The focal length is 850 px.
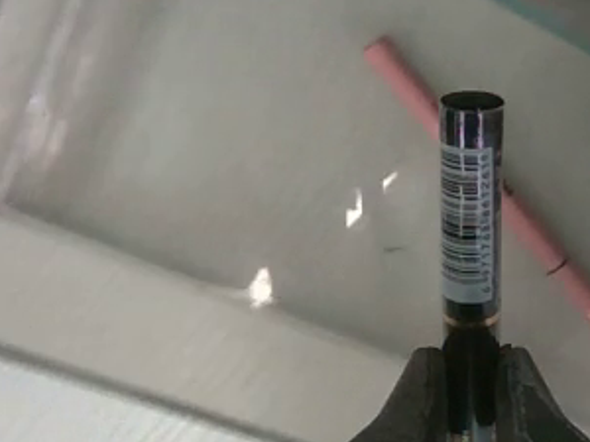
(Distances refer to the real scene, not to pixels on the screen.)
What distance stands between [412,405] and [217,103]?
0.169 meters

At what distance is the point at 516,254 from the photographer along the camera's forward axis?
27.7cm

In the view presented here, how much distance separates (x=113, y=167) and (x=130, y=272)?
0.107 ft

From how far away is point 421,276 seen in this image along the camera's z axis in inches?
10.98

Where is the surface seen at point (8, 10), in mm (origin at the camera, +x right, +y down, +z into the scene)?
(-76, -57, 258)

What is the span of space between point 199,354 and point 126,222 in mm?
48

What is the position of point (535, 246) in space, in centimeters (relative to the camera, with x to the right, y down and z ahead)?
(8.0, 0.8, 27.4)

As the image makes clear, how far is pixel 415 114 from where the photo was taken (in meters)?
0.265

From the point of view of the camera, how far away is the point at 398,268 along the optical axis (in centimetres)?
27.8

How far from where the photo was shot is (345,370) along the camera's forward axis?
28.7cm

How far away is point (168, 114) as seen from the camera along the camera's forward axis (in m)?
0.265

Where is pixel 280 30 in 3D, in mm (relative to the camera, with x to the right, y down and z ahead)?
(-3, -56, 259)

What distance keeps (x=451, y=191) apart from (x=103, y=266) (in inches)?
6.78

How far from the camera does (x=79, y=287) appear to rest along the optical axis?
0.918 feet

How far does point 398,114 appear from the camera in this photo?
26.5cm

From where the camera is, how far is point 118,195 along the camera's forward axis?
10.70 inches

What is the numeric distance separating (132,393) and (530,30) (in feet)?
0.563

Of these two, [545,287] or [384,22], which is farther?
[545,287]

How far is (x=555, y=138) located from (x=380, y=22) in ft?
0.218
